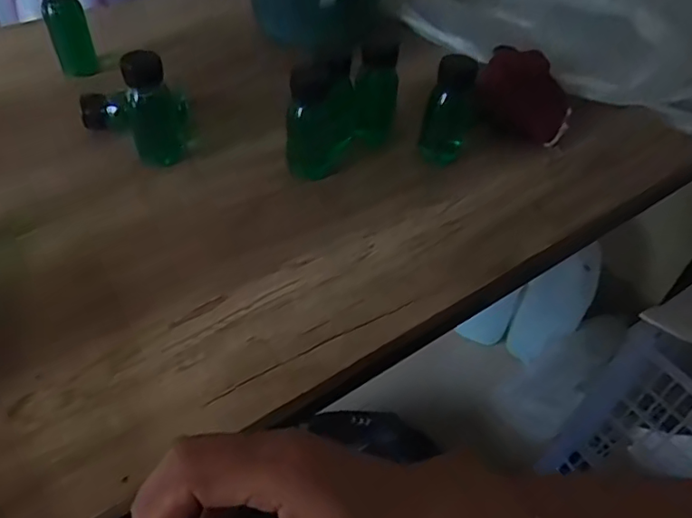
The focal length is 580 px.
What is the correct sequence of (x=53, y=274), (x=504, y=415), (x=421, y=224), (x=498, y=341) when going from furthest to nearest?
(x=498, y=341) → (x=504, y=415) → (x=421, y=224) → (x=53, y=274)

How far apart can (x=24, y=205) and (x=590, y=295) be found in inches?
40.47

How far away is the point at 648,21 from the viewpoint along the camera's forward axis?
0.498m

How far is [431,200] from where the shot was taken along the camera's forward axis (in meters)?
0.500

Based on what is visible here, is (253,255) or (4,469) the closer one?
(4,469)

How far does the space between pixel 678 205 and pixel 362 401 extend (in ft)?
2.187

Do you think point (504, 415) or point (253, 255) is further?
point (504, 415)

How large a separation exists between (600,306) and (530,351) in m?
0.428

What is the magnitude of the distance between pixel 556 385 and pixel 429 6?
74.4 centimetres

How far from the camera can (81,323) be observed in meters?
0.403

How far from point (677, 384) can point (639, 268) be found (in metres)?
0.697

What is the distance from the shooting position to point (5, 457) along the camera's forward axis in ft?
1.084

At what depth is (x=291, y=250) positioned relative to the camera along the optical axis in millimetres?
448

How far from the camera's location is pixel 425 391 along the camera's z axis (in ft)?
3.663

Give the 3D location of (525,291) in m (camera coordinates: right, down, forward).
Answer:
(0.368, 0.066, 1.188)

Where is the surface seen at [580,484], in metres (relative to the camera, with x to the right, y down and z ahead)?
(0.125, 0.120, 0.310)

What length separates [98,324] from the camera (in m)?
0.403

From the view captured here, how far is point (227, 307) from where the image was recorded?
1.361ft

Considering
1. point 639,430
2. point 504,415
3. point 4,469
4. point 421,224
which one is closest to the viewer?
point 4,469

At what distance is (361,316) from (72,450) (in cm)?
19.9

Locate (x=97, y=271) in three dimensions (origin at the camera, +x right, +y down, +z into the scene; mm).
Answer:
(-183, 9, 426)

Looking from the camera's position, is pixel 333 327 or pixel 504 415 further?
pixel 504 415

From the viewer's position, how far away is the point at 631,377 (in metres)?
0.769
